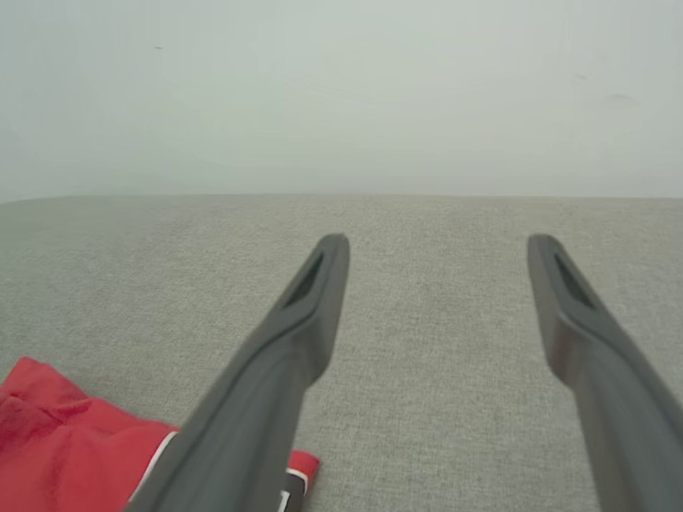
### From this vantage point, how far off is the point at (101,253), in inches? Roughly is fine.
20 in

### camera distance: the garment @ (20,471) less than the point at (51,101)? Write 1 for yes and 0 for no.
1

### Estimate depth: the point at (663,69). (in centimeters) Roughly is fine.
48 cm

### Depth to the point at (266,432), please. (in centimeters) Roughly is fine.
7 cm

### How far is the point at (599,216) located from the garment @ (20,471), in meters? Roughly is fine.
0.46 m

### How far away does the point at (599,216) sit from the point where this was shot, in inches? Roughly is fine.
16 in

